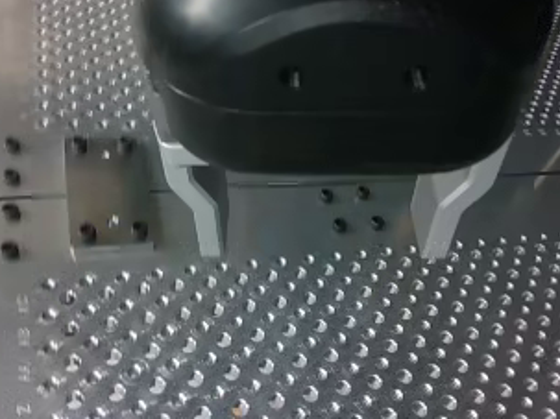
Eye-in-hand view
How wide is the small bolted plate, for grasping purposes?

About 2.0 inches

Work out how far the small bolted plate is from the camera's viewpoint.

About 14.4 inches

